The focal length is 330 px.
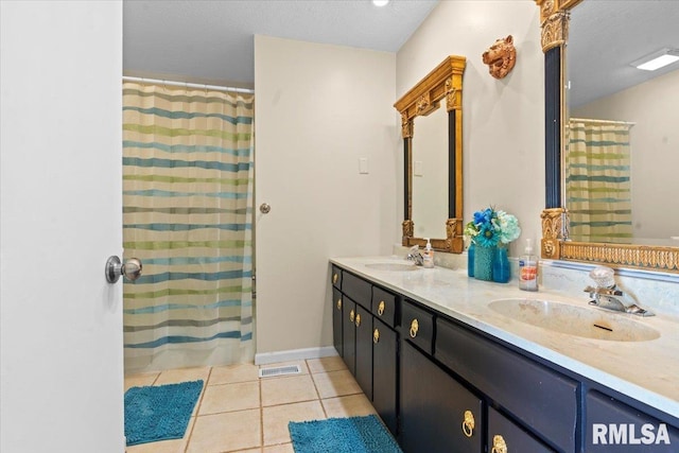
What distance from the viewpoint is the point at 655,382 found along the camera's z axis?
1.73 feet

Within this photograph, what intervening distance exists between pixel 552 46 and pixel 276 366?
2438mm

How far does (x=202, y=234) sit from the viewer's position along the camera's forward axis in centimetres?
248

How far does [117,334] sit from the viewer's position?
78 centimetres

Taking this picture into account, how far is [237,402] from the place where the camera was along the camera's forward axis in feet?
6.38

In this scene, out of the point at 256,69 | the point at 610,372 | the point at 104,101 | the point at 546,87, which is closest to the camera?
the point at 610,372

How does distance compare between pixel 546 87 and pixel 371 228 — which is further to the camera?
pixel 371 228

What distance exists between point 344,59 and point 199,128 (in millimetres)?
1249

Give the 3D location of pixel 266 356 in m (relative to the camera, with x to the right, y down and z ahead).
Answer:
(-0.54, 0.98, 2.47)

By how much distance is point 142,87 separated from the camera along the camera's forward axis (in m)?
2.38

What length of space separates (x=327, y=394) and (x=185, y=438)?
79cm

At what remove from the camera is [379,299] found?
1.59 metres

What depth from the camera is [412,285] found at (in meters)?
1.39

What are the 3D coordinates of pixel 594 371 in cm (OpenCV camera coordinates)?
(45, 25, 58)

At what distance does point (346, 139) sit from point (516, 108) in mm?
1386

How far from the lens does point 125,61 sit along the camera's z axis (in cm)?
274

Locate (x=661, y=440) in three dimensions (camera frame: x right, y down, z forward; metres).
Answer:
(0.48, 0.32, 0.50)

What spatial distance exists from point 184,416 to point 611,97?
2.38 meters

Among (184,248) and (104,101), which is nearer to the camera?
(104,101)

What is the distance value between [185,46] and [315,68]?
1.02 meters

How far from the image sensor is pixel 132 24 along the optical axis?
2279 mm

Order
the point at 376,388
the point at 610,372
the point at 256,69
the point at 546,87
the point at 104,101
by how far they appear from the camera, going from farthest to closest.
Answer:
the point at 256,69 → the point at 376,388 → the point at 546,87 → the point at 104,101 → the point at 610,372

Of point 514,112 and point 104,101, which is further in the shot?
point 514,112
